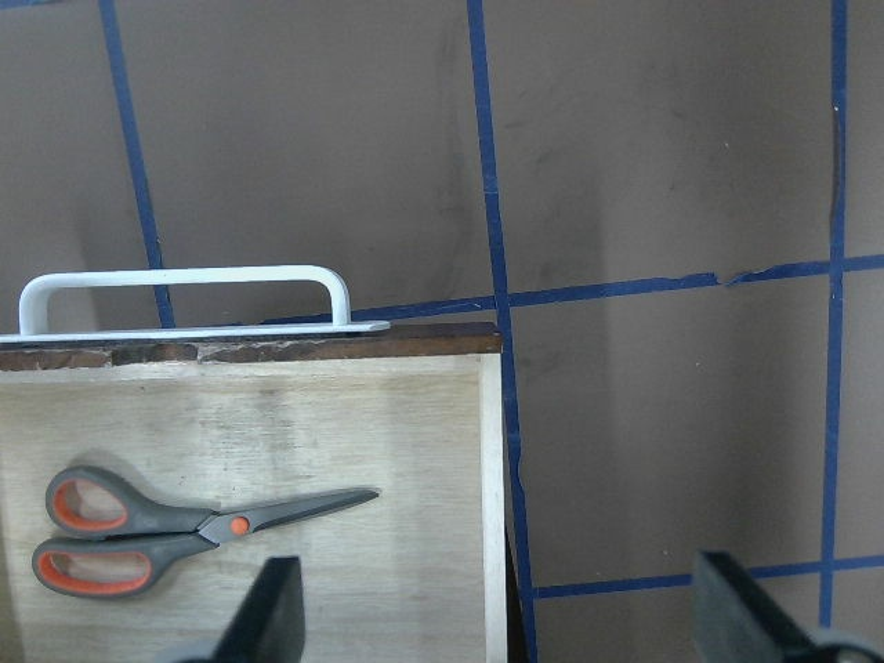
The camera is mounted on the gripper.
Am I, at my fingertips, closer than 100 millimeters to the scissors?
no
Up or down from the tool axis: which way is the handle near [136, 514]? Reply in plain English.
Go down.
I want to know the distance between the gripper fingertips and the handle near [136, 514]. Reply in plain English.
About 270 millimeters from the handle near [136, 514].
